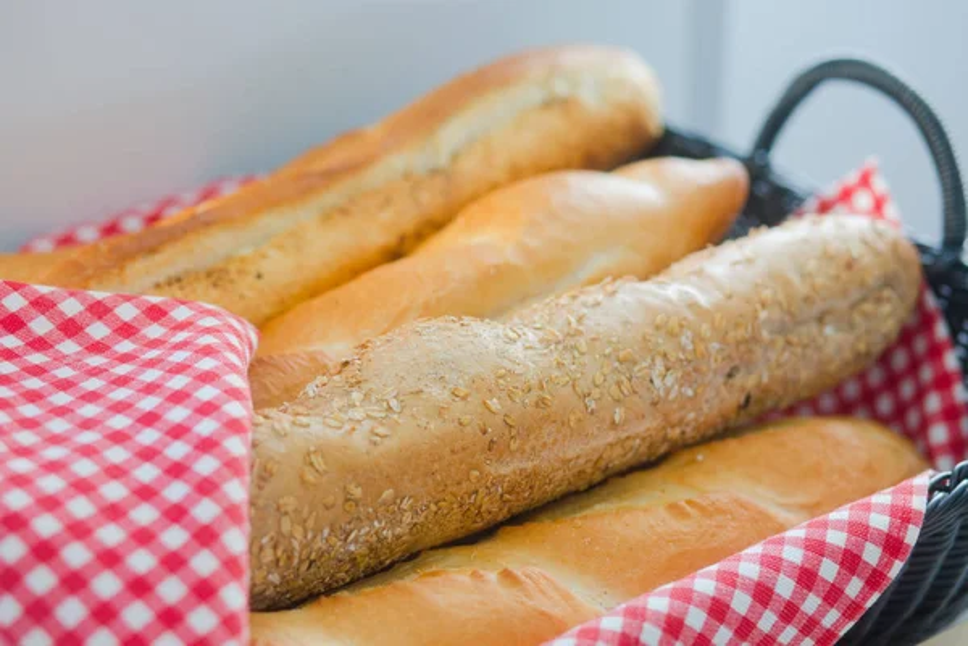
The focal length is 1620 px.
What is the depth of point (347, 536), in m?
0.599
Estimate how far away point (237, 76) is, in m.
0.835
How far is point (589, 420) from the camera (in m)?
0.646
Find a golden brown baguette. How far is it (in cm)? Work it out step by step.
Location: (560, 396)
Opposite edges: (250, 517), (913, 260)
Size in the image = sqrt((913 - 250)**2 + (517 - 260)**2) = 711 px
Physical size ~ 28.2 cm
Distance = focal length * physical size / size in the image = 1620 * 28.2 / 711 = 64.3 cm
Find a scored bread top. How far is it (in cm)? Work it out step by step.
Location: (386, 181)
Opposite edges: (57, 283), (652, 75)
Size in the image = sqrt((652 - 57)**2 + (283 - 75)**2) = 630 px
Physical size ~ 29.8 cm
Distance = focal length * physical size / size in the image = 1620 * 29.8 / 630 = 76.6 cm
